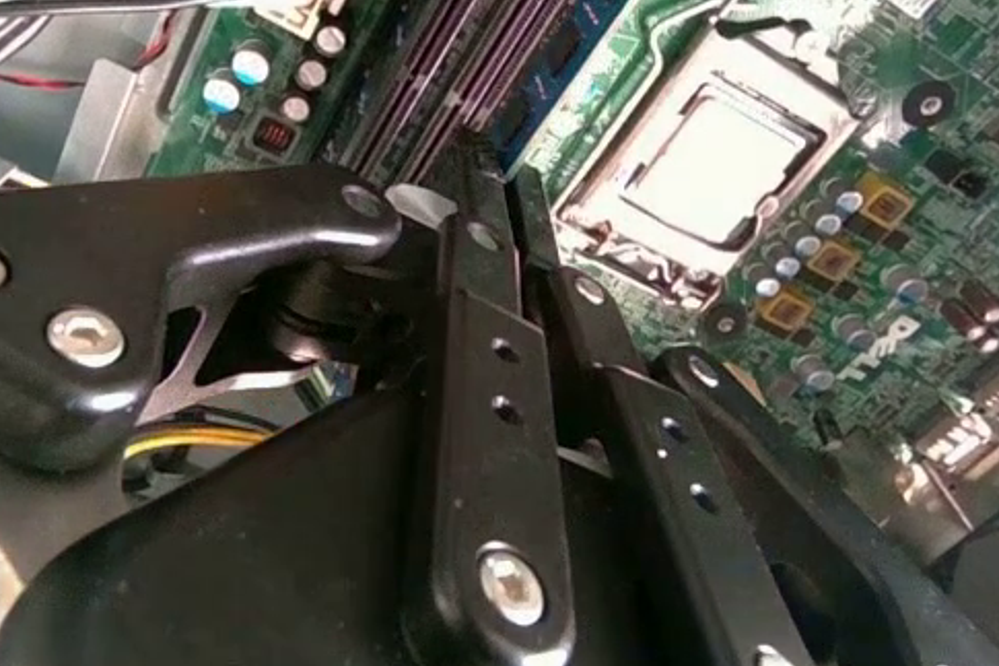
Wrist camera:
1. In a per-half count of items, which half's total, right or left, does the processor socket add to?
right
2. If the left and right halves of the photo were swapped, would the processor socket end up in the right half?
no
